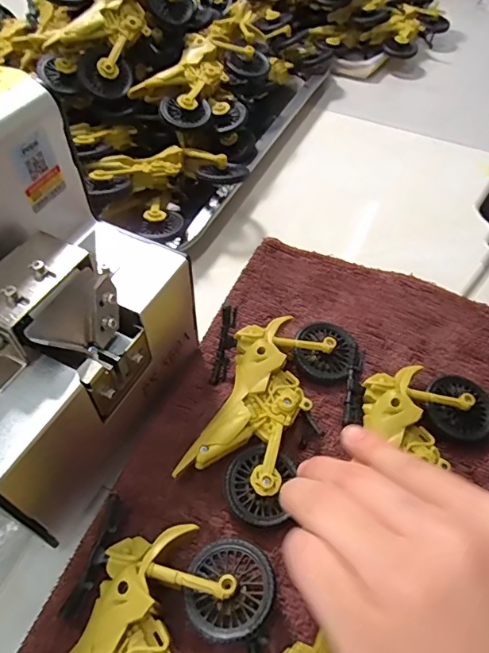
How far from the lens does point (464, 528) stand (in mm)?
135

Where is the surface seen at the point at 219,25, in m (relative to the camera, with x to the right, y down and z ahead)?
(-0.023, -0.278, 0.431)

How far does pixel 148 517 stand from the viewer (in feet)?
0.708

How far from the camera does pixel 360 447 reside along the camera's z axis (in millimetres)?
205

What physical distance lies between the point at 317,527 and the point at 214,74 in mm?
329

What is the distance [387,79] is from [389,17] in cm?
6.5

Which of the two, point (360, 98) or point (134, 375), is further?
point (360, 98)

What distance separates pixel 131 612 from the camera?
0.585 feet

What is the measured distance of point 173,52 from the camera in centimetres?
36.0

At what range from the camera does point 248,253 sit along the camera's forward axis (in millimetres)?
334

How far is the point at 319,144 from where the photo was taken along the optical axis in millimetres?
417

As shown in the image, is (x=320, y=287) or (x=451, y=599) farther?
(x=320, y=287)

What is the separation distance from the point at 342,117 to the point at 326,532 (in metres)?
0.404

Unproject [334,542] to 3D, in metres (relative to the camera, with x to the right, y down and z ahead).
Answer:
(0.028, 0.067, 0.146)

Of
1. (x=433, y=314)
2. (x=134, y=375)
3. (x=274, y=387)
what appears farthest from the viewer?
(x=433, y=314)

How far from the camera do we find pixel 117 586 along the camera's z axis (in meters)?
0.185

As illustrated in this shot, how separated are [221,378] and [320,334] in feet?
0.208

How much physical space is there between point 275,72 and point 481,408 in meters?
0.353

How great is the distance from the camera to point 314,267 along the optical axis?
0.320 meters

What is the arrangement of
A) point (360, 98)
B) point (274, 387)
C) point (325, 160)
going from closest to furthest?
point (274, 387)
point (325, 160)
point (360, 98)

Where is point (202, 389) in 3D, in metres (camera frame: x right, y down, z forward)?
(-0.023, 0.035, 0.262)

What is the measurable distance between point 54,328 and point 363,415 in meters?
0.155
